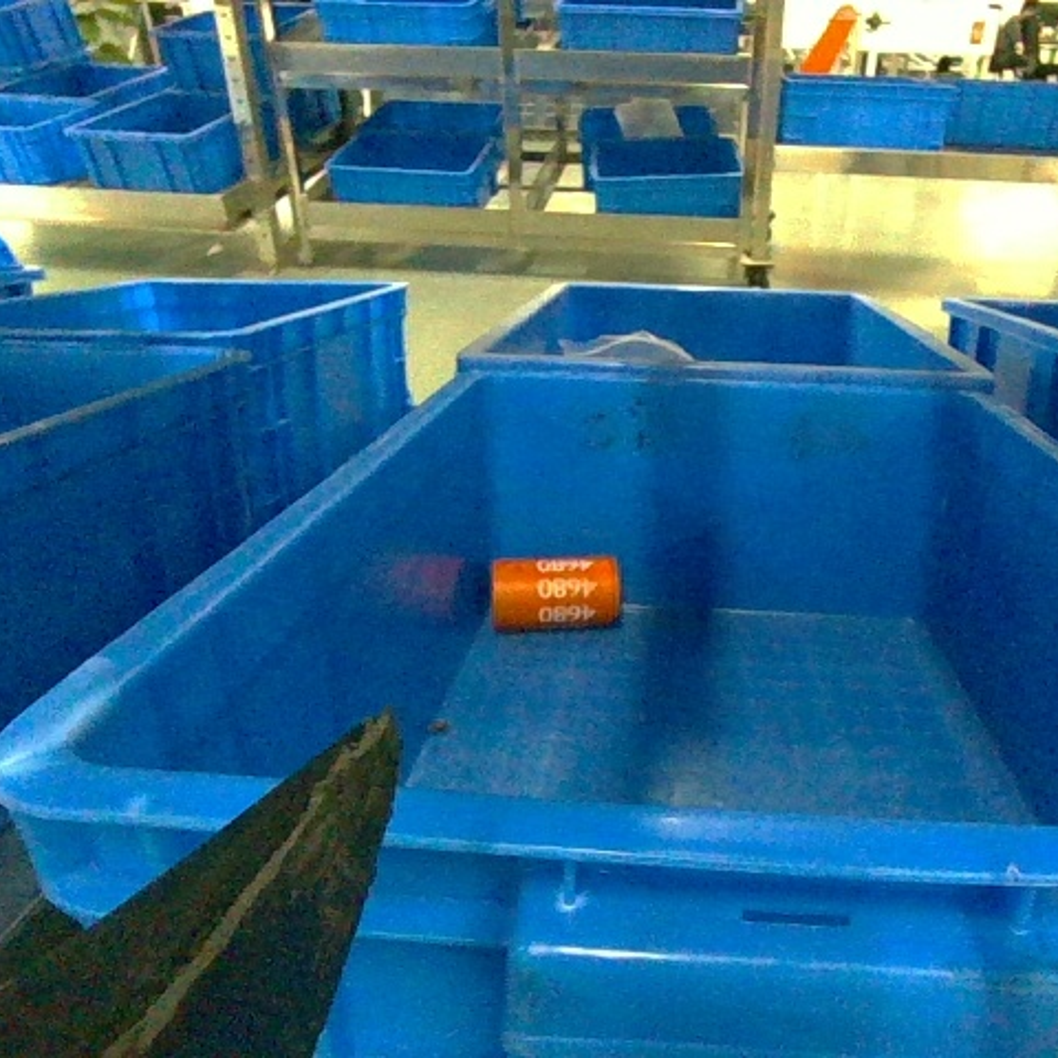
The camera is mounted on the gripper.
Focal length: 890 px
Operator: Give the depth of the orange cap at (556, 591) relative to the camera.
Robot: Its depth is about 55.1 cm.
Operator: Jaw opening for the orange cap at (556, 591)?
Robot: 4.4 cm wide.
